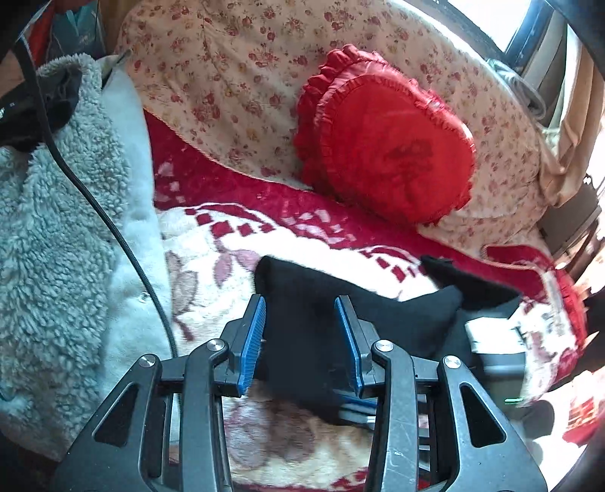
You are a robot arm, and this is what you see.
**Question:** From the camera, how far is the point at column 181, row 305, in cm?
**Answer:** 20.2

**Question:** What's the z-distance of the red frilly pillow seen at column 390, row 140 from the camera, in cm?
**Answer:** 34.2

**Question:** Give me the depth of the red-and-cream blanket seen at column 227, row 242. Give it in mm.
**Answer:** 269

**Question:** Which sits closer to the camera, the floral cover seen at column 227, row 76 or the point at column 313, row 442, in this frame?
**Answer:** point at column 313, row 442

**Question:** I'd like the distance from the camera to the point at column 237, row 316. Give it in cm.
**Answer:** 21.4

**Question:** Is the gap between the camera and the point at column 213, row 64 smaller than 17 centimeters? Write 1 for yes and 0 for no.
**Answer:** 0

